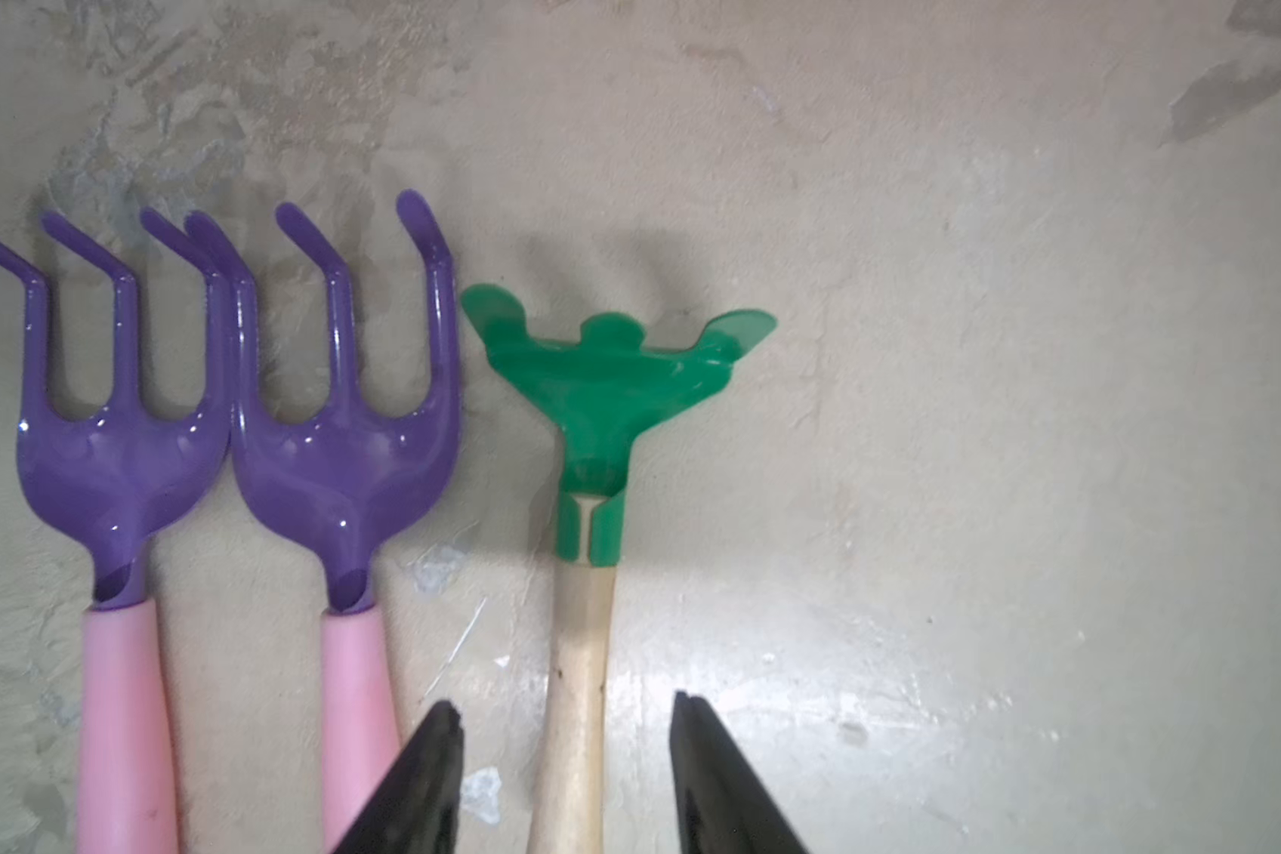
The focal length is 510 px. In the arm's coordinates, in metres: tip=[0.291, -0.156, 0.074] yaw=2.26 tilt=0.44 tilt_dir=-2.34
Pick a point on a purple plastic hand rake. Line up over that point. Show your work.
Purple plastic hand rake: pixel (118, 473)
Going straight down, the gripper lands at: (581, 634)
Error right in the image ≈ -0.144 m
Error up in the image ≈ 0.039 m
Image right, in the arm's axes = (cos(yaw), sin(yaw)) = (cos(2.26), sin(2.26)) = (-0.636, 0.772)
Image up, in the arm's axes = (-sin(yaw), cos(yaw)) = (-0.772, -0.636)
Move = error right * image right + error up * image up = -0.144 * (-0.636, 0.772) + 0.039 * (-0.772, -0.636) = (0.061, -0.136) m
Target = tip + move = (0.291, -0.156) + (0.061, -0.136) = (0.352, -0.292) m
Distance to move = sqrt(0.061^2 + (-0.136)^2) = 0.149 m
Lined up before moving (within 0.02 m)? 0.149 >= 0.02, so no
